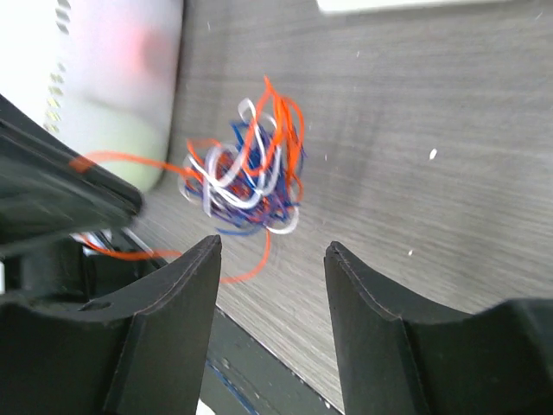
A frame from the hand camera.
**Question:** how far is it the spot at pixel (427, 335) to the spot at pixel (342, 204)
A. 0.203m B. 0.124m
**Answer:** A

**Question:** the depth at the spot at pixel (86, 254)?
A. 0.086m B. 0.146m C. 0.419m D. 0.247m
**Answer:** C

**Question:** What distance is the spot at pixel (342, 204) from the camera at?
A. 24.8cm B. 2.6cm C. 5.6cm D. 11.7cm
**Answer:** A

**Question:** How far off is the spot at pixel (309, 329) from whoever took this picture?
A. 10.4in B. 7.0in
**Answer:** A

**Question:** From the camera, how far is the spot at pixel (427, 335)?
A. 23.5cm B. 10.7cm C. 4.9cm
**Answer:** C

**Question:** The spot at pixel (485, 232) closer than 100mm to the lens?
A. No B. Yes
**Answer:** A

